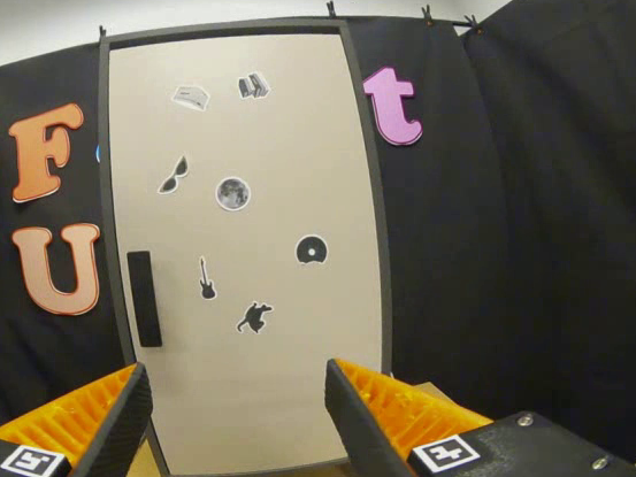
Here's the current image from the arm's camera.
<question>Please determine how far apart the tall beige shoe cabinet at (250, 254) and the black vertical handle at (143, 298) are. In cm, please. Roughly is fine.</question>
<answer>approx. 15 cm</answer>
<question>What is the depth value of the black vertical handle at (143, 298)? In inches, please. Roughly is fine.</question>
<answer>approx. 16 in</answer>
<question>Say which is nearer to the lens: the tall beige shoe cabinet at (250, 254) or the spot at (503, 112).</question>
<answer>the tall beige shoe cabinet at (250, 254)</answer>
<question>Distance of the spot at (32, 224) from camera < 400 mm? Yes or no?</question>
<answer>no</answer>
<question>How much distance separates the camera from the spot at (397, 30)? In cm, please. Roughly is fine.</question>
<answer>approx. 108 cm</answer>
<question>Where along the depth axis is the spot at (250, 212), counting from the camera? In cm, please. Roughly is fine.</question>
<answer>approx. 47 cm</answer>
